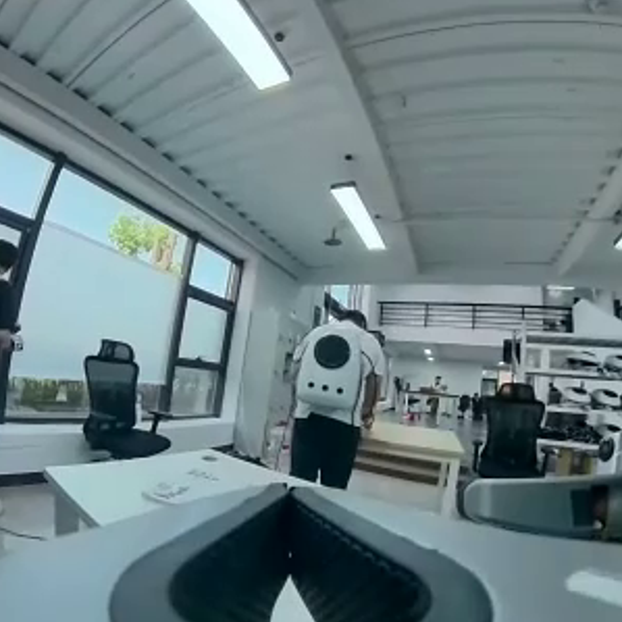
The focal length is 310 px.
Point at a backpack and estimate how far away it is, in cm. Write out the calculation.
Pixel: (333, 360)
Edge pixels: (329, 329), (329, 408)
Apparent size = 408 - 329 = 79 px
Physical size ~ 40.2 cm
Depth = focal length * physical size / apparent size = 310 * 40.2 / 79 = 157.7 cm
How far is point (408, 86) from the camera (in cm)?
157.3
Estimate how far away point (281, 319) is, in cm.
397.0
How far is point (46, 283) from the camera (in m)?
2.190
